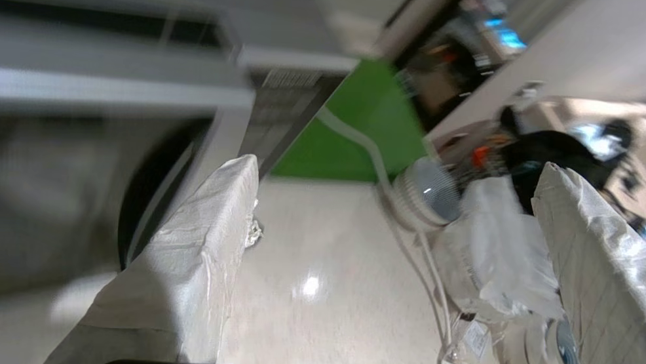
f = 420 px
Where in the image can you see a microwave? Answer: <67, 122>
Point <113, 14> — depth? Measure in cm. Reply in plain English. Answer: Close to 22.3 centimetres.
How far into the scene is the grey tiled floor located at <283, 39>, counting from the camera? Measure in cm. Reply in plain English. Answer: I can't find the grey tiled floor in this picture.
